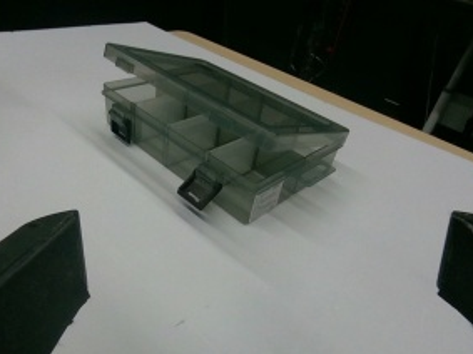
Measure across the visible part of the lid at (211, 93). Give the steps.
Actual size ≈ 21.5 cm
Edges: (110, 44), (321, 146)
Size in the image = sqrt((321 - 110)^2 + (146 - 44)^2) = 234 px
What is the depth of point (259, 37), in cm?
165.2
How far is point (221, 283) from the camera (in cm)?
23.5
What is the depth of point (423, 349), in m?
0.22
